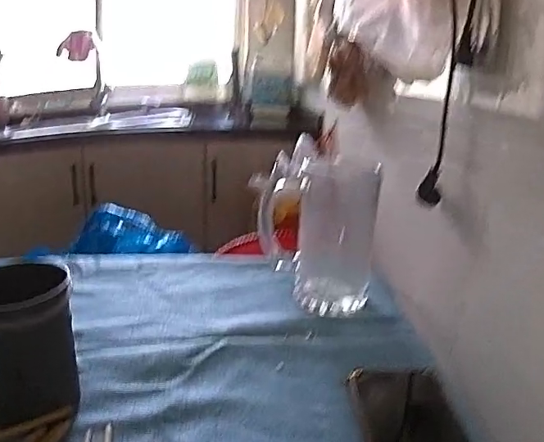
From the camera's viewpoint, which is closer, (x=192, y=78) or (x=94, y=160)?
(x=94, y=160)

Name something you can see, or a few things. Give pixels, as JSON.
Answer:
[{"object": "clear glass mug", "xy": [330, 239]}]

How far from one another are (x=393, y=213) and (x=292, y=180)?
433 mm

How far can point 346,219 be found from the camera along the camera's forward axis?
0.492 metres

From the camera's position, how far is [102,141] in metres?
1.438

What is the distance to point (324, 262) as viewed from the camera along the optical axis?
0.509 metres

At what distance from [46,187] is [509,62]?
1329 mm

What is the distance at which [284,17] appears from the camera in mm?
1781

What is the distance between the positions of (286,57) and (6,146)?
1.014m

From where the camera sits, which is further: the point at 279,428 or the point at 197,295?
the point at 197,295

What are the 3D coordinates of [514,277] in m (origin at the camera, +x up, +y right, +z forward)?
(-0.050, 0.274, 0.520)

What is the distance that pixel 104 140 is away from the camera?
4.713 feet

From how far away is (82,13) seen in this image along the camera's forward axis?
189.6 cm

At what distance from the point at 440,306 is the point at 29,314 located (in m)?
0.584

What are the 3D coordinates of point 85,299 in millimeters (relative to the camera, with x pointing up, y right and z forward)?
(-78, -196, 501)

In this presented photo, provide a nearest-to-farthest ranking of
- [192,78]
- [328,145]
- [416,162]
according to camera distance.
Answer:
[416,162] < [328,145] < [192,78]

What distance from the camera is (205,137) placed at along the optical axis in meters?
1.474

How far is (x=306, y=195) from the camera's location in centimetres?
50.8
